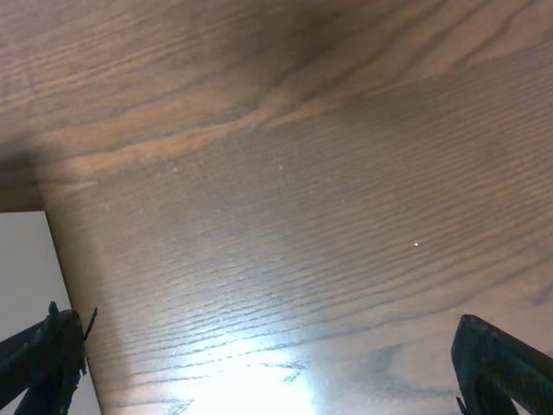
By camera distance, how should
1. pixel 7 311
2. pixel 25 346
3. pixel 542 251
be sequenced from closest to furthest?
pixel 25 346, pixel 7 311, pixel 542 251

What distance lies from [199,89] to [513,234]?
25.7 centimetres

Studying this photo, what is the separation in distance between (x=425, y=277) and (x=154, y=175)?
0.219 meters

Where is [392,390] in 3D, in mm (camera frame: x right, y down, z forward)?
(86, 136, 280)

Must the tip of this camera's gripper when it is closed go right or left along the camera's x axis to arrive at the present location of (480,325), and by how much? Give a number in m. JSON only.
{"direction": "right", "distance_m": 0.049}

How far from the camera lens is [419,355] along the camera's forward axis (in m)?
0.279

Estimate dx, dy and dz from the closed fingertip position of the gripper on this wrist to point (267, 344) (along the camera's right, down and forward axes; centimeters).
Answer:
(-0.4, 7.0, 19.0)

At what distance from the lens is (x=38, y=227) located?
0.915 ft

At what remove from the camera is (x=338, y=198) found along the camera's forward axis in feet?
0.923

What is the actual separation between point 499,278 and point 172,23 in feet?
1.026

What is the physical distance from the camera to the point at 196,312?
0.288 m

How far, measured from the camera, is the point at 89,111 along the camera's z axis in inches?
11.48

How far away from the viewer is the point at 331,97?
28.1 centimetres

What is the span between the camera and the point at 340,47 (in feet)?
0.920

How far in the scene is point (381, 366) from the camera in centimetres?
28.0

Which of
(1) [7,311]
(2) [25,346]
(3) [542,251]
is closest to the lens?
(2) [25,346]

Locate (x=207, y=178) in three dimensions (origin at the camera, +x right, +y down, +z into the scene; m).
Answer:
(-0.053, -0.023, 0.286)

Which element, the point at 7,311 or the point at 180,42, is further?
the point at 180,42

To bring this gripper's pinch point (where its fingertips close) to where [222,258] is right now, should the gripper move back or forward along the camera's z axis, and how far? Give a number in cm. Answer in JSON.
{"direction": "forward", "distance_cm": 19.1}

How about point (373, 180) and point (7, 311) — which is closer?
point (7, 311)

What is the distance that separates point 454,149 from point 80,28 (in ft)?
1.002

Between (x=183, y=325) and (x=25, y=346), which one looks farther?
(x=183, y=325)

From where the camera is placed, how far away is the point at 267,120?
284 mm

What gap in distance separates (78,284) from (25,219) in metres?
0.063

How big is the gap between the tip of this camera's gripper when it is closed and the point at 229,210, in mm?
196

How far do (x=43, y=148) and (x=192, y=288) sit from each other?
16.6 cm

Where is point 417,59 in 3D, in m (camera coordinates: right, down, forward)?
(0.104, -0.110, 0.277)
